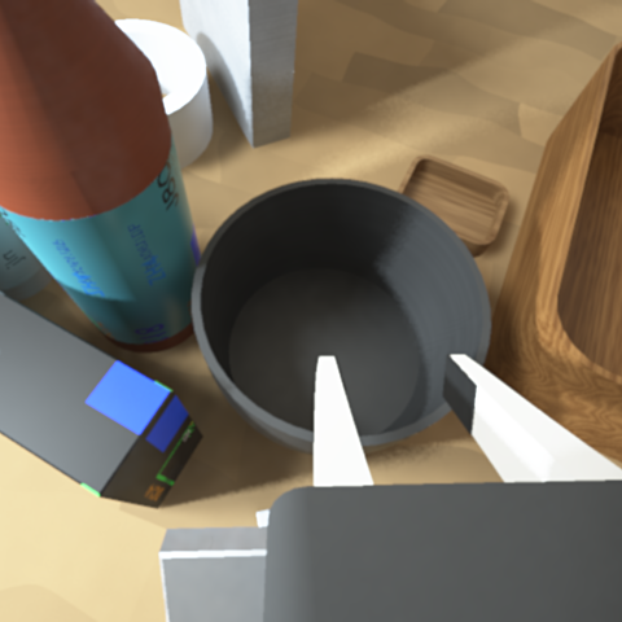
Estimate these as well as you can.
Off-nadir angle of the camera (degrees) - 26 deg
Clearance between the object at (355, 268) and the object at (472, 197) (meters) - 0.05 m
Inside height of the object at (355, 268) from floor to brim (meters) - 0.07 m
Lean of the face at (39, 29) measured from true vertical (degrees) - 27 deg
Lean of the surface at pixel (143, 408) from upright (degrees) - 90 deg
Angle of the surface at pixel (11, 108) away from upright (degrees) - 28 deg
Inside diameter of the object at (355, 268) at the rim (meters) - 0.12 m
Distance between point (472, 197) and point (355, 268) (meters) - 0.11 m
